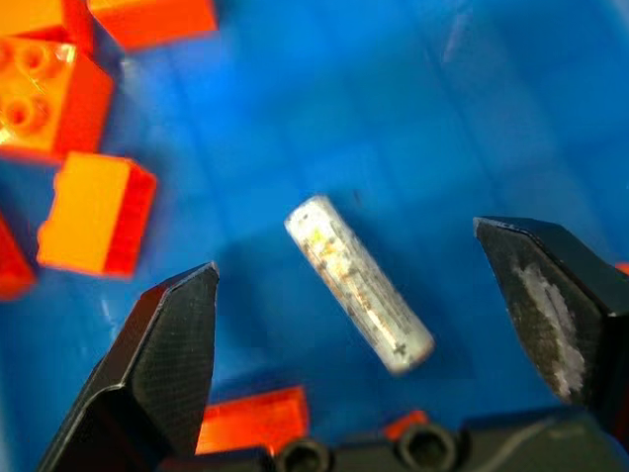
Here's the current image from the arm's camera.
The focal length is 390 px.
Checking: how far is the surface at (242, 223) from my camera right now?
12cm
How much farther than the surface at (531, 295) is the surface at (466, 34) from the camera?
4cm
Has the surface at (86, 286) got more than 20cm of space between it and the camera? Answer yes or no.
No
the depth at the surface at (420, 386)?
11cm
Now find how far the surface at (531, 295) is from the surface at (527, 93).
7cm
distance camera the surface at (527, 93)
12cm
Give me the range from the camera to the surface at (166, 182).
12cm
